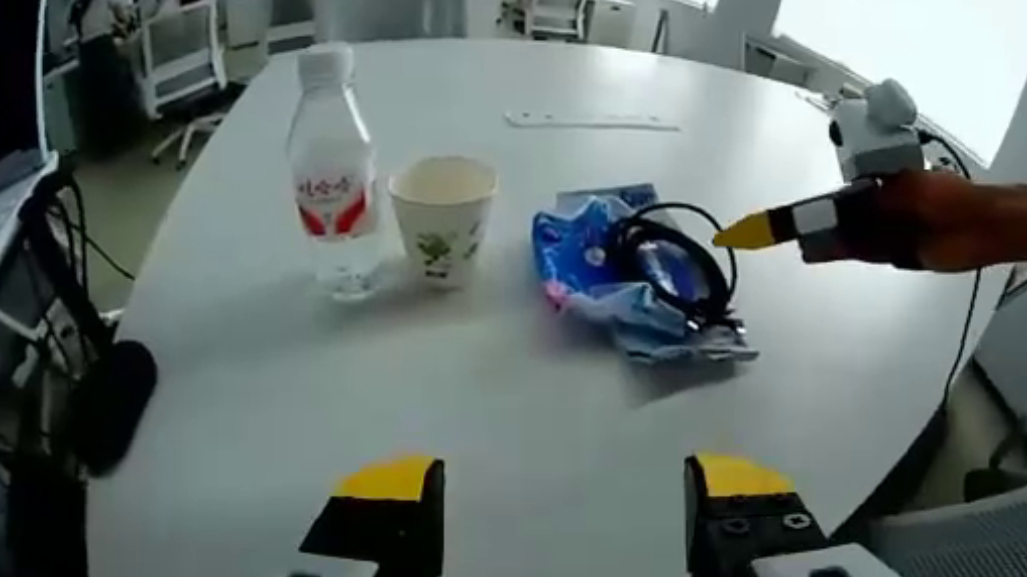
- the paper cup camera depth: 25.4 cm.
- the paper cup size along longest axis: 8.9 cm.
